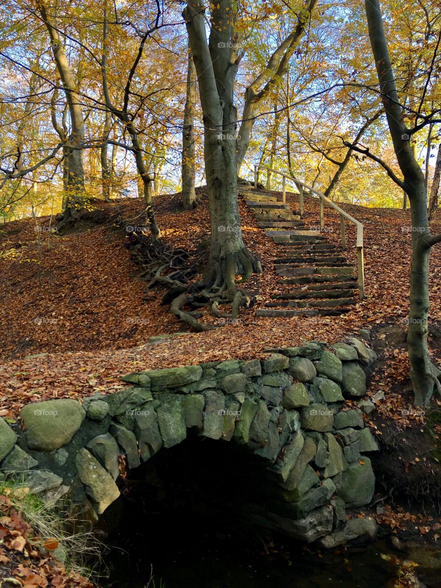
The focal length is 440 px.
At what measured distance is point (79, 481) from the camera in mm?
3602

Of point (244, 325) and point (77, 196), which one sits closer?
point (244, 325)

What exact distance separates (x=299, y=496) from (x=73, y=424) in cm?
306

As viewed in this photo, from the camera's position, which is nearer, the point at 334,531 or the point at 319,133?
the point at 334,531

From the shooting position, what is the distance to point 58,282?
38.4ft

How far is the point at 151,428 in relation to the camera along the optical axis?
4.32m

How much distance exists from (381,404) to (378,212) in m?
11.3

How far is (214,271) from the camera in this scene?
8.81 meters

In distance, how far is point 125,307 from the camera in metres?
9.69

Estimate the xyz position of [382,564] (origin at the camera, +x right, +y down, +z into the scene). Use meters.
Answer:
(1.86, 3.11, 5.10)

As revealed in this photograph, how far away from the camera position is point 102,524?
581cm

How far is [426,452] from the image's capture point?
583 cm

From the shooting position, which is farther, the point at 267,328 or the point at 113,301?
the point at 113,301

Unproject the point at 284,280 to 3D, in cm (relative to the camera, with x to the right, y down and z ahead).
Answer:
(127, -26, 878)

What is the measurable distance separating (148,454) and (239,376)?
52.8 inches

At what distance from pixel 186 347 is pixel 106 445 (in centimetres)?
223

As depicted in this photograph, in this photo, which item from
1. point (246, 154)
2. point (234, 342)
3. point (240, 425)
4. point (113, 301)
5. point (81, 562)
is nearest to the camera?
point (81, 562)

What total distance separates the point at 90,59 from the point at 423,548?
11.1m

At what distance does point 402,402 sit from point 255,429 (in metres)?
2.39

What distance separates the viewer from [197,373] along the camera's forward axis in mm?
4805

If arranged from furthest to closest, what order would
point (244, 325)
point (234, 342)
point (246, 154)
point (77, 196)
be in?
point (246, 154) > point (77, 196) > point (244, 325) > point (234, 342)

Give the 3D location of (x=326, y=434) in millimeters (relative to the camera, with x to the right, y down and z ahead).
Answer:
(1374, 1827, 5766)

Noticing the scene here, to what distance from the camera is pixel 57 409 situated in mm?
3680
